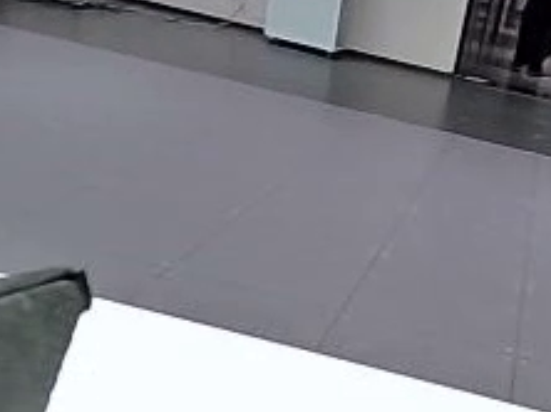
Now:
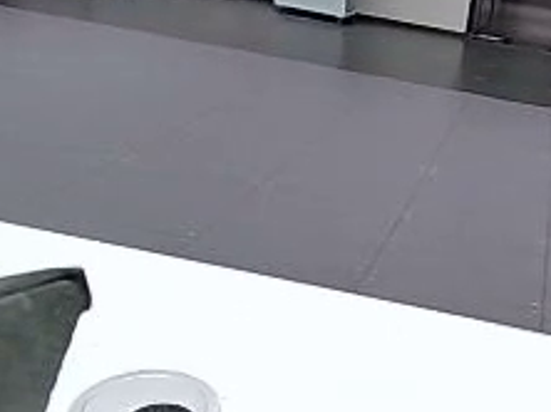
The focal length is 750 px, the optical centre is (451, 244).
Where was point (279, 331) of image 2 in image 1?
[252, 396]
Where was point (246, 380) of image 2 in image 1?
out of view
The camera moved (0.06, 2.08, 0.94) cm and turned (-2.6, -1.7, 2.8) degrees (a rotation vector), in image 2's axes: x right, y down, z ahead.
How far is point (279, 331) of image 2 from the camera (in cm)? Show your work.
Same point in image 1: (252, 396)
Lens distortion: small
Without the rotation = (252, 396) rotated by (2.6, 1.7, -2.8) degrees = (284, 369)
Disparity in y = 369 - 331 = 38 px
Pixels from centre = 369 - 244 = 125 px
Depth = (focal length · move down - pixels from centre · move ahead) / disparity = (750 · 2.08 - 125 · 0.94) / 38 = (1560 - 117.5) / 38 = 1442.5 / 38 = 38.0 cm
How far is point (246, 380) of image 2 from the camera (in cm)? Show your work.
Same point in image 1: out of view, so can't triangulate
Estimated depth ≈ 34.5 cm
